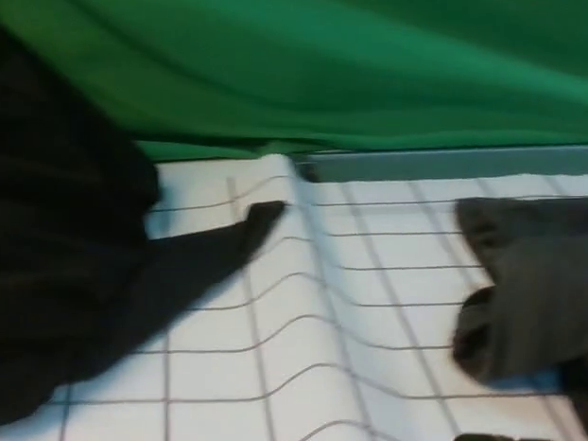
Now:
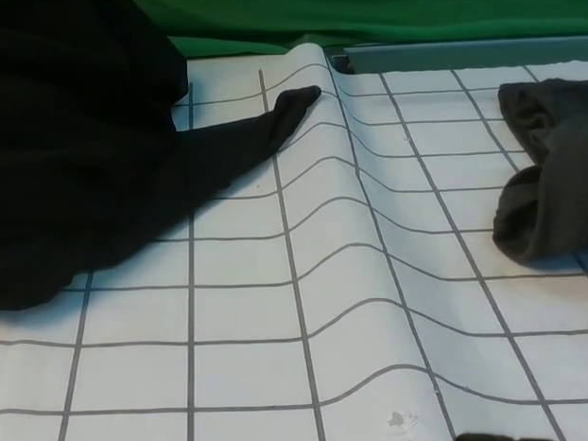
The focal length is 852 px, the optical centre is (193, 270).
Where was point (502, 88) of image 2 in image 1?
[458, 202]
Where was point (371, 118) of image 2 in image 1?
[335, 229]
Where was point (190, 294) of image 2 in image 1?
[165, 409]
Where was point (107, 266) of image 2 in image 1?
[85, 378]
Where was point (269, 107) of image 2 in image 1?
[239, 217]
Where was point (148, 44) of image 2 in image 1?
[128, 157]
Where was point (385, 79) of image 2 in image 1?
[348, 188]
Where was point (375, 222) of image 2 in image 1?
[341, 341]
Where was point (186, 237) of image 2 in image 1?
[161, 349]
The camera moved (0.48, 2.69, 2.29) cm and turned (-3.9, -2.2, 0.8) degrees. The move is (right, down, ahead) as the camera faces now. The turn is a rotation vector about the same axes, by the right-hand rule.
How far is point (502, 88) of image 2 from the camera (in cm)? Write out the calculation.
Same point in image 1: (458, 202)
Lens distortion: small
With the camera's turn undone = (458, 202) rotated by (3.9, 2.2, -0.8) degrees = (495, 138)
Shift in y = 138 - 88 = 50 px
Pixels from centre = 138 - 270 = -132 px
Depth = (focal length × move down - pixels from centre × move ahead) / shift = (852 × 2.69 - (-132) × 2.29) / 50 = (2291.88 - (-302.28)) / 50 = 2594.16 / 50 = 51.9 cm
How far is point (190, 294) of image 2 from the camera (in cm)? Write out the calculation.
Same point in image 1: (165, 409)
Lens distortion: small
With the camera's turn undone = (165, 409) rotated by (3.9, 2.2, -0.8) degrees = (199, 350)
Shift in y = 350 - 294 = 56 px
Pixels from centre = 350 - 270 = 80 px
Depth = (focal length × move down - pixels from centre × move ahead) / shift = (852 × 2.69 - 80 × 2.29) / 56 = (2291.88 - 183.2) / 56 = 2108.68 / 56 = 37.7 cm
